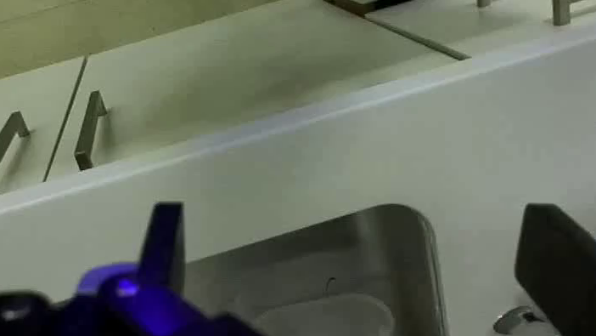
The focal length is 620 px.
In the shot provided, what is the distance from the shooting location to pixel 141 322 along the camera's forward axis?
0.340 ft

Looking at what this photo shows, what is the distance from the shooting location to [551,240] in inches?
6.01

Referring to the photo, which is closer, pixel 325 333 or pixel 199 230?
pixel 199 230

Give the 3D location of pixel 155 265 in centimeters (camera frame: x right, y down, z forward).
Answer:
(-2.9, 2.0, 12.4)

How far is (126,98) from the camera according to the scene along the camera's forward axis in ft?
2.826

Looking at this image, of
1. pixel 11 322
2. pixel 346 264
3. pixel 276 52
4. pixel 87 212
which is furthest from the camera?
pixel 276 52

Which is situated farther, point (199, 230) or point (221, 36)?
point (221, 36)

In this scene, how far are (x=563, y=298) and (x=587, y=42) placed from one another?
50.6cm

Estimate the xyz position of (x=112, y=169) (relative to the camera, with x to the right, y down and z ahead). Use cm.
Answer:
(-16.5, 0.2, 54.0)

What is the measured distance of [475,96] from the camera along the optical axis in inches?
22.82

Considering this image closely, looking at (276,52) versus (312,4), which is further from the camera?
(312,4)

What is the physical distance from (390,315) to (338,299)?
0.219 ft

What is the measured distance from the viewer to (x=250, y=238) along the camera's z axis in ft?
1.882

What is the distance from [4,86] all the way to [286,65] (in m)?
0.649

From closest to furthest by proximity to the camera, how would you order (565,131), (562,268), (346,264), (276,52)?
(562,268)
(565,131)
(346,264)
(276,52)

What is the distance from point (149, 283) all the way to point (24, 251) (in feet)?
1.517

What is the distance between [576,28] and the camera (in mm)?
621

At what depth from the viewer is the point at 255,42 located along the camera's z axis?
100.3 centimetres

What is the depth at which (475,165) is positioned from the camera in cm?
60.3

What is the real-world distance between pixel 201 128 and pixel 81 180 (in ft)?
0.543

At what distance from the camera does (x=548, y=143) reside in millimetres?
614

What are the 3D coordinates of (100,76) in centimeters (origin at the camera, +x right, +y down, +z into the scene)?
(-33.9, -15.8, 103.9)

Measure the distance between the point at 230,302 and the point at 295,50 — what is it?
1.200 ft
